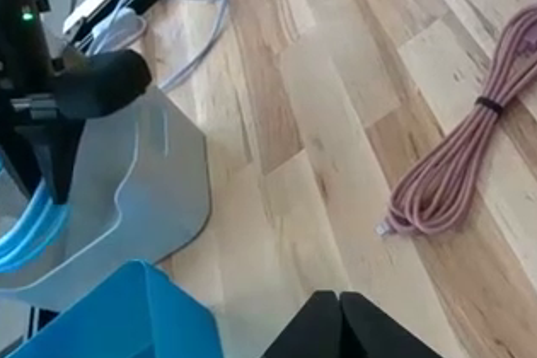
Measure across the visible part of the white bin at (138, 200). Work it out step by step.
Physical size: about 19.6 cm
Opposite edges: (44, 308), (188, 118)
Apparent size = sqrt((188 - 44)^2 + (308 - 118)^2) = 238 px
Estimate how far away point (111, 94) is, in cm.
35.2
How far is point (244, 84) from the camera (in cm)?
48.4
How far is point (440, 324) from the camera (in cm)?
28.1
